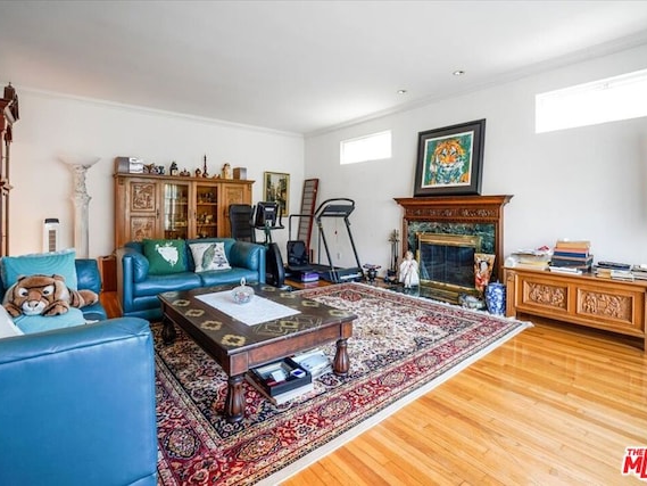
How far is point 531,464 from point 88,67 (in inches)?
203

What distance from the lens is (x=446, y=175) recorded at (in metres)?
4.81

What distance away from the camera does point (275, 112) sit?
5618 mm

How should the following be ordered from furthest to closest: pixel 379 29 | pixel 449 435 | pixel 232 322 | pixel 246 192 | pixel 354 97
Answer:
pixel 246 192
pixel 354 97
pixel 379 29
pixel 232 322
pixel 449 435

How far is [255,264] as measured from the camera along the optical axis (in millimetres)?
4074

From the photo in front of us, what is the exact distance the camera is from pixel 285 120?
613 cm

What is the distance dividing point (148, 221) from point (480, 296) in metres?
4.77

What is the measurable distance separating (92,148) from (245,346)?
4757 millimetres

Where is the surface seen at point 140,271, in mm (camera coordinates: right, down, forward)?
(-1782, 275, 3327)

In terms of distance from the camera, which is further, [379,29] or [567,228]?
[567,228]

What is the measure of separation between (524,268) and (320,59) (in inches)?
119

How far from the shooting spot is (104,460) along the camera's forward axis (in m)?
1.10

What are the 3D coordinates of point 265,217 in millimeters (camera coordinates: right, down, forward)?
(-894, -384, 5306)

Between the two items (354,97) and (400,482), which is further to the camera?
(354,97)

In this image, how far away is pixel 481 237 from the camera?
4.48m

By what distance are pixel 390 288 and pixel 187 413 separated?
3595 millimetres

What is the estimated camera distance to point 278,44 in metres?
3.34

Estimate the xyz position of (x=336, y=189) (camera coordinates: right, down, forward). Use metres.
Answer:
(0.23, -1.02, 6.68)

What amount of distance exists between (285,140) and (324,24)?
4.22 meters

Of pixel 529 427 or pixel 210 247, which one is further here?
pixel 210 247

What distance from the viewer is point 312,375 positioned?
2.28m

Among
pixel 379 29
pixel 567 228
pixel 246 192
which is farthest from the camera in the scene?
pixel 246 192

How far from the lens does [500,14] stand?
2.88 metres
